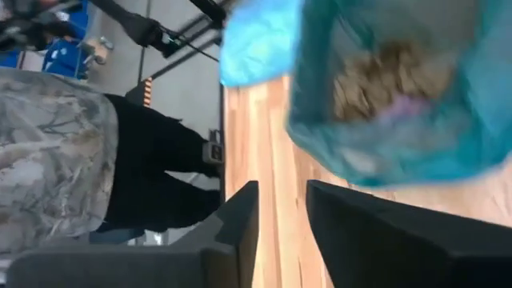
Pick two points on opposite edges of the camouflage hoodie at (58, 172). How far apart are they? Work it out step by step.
Physical size ≈ 42.7 cm
Edges: (58, 77), (58, 237)
Apparent size = 237 − 77 = 160 px
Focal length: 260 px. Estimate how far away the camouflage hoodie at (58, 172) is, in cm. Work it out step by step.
Distance from the camera = focal length × physical size / apparent size = 260 × 42.7 / 160 = 69.4 cm
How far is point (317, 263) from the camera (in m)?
0.454
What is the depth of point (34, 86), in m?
0.650
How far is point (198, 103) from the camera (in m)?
2.060
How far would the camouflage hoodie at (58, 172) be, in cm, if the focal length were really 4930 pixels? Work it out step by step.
Distance from the camera = focal length × physical size / apparent size = 4930 × 42.7 / 160 = 1315.7 cm
